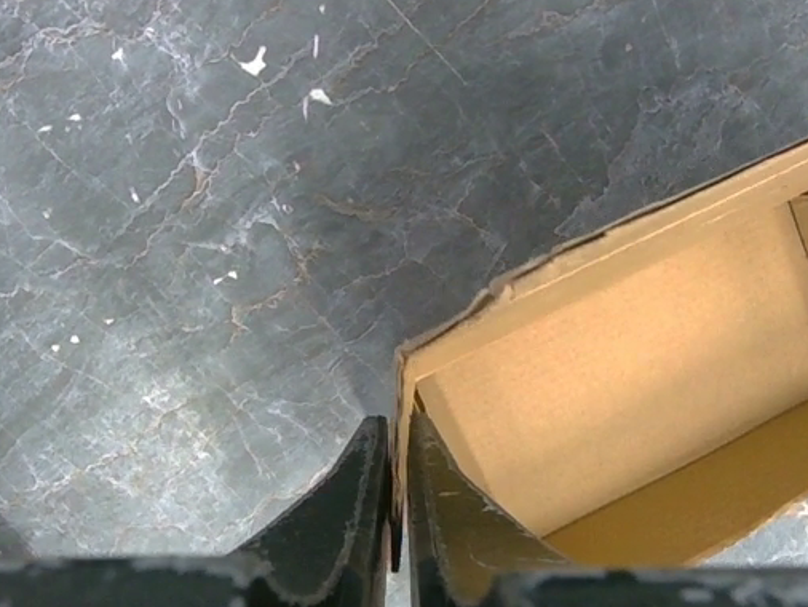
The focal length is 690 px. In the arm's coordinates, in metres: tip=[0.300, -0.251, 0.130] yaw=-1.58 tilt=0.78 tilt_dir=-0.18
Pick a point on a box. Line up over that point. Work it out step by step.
Box: at (697, 364)
Going straight down, the gripper lands at: (349, 356)
Offset right in the picture ~ 0.144 m
Offset up in the picture ~ -0.008 m
Picture right, in the arm's axes = (cos(yaw), sin(yaw)) = (cos(-1.58), sin(-1.58)) = (-0.009, -1.000)
Picture up, in the arm's axes = (-sin(yaw), cos(yaw)) = (1.000, -0.009)
Move = offset right * picture right + offset up * picture up = 0.144 * (-0.009, -1.000) + (-0.008) * (1.000, -0.009) = (-0.009, -0.144) m
Target = tip + move = (0.300, -0.251) + (-0.009, -0.144) = (0.291, -0.395) m
Distance to move = sqrt((-0.009)**2 + (-0.144)**2) = 0.144 m
Lined up before the move (within 0.02 m)? 0.144 >= 0.02, so no
